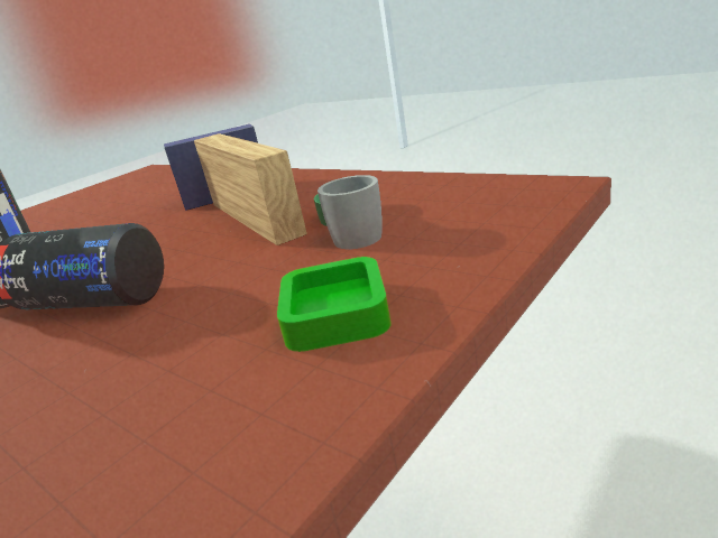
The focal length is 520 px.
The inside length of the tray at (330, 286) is 6.0 cm.
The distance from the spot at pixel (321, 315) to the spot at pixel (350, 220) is 14.2 cm.
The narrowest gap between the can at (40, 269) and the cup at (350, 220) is 14.1 cm.
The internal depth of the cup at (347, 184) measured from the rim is 4.4 cm.
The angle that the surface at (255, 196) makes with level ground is 90°.
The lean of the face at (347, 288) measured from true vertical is 90°.
